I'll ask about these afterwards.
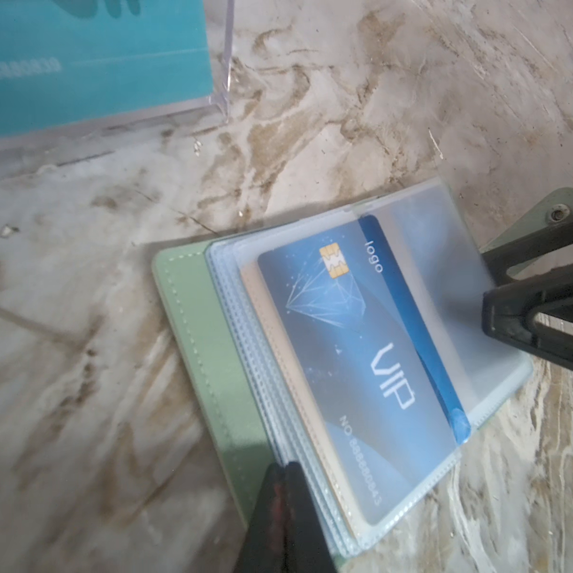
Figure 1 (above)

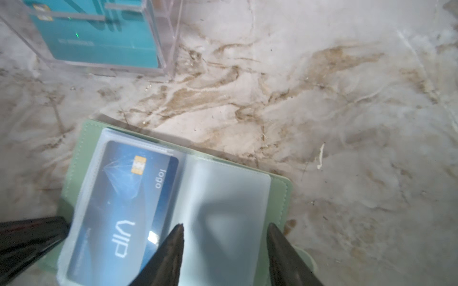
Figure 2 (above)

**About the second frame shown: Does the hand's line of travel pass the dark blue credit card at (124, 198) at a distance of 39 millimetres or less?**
no

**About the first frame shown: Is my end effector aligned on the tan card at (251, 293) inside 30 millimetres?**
no

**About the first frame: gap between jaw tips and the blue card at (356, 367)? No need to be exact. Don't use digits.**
forty-two millimetres

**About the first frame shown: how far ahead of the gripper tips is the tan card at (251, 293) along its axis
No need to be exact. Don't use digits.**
thirty millimetres

